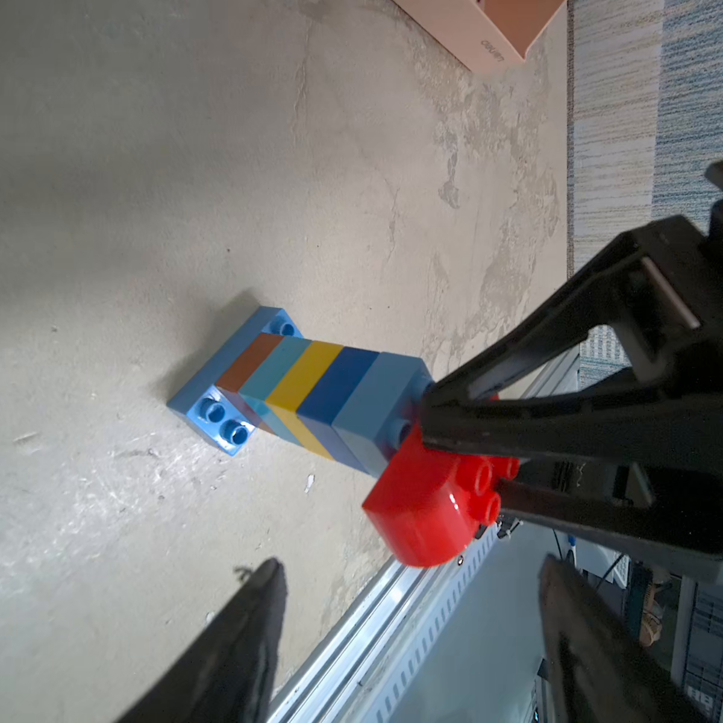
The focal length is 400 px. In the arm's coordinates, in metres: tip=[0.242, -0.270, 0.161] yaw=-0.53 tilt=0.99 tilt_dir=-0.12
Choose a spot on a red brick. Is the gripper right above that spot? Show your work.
Red brick: at (425, 507)
Where the gripper would land: (157, 450)
Offset right in the picture ≈ 0.011 m
Offset up in the picture ≈ 0.010 m, ignoring height (the point only appears below the landing spot because of the viewpoint)
Picture right, in the arm's axes = (cos(yaw), sin(yaw)) = (cos(-0.53), sin(-0.53)) = (0.863, -0.506)
Picture up, in the arm's axes = (-sin(yaw), cos(yaw)) = (0.506, 0.863)
Move = offset right · picture right + offset up · picture up = 0.011 · (0.863, -0.506) + 0.010 · (0.506, 0.863) = (0.015, 0.003) m
Goal = tip + move = (0.242, -0.270) + (0.015, 0.003) = (0.257, -0.267) m
Distance to move = √(0.015² + 0.003²) = 0.015 m
Lined up (within 0.02 m)? 0.015 < 0.02, so yes
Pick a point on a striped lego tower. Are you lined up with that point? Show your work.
Striped lego tower: at (313, 394)
Where the gripper would land: (157, 450)
Offset right in the picture ≈ 0.025 m
Offset up in the picture ≈ 0.029 m
Picture right, in the arm's axes = (cos(yaw), sin(yaw)) = (cos(-0.53), sin(-0.53)) = (0.863, -0.506)
Picture up, in the arm's axes = (-sin(yaw), cos(yaw)) = (0.506, 0.863)
Move = offset right · picture right + offset up · picture up = 0.025 · (0.863, -0.506) + 0.029 · (0.506, 0.863) = (0.036, 0.012) m
Goal = tip + move = (0.242, -0.270) + (0.036, 0.012) = (0.278, -0.258) m
Distance to move = √(0.036² + 0.012²) = 0.038 m
Lined up (within 0.02 m)? 0.038 ≥ 0.02, so no
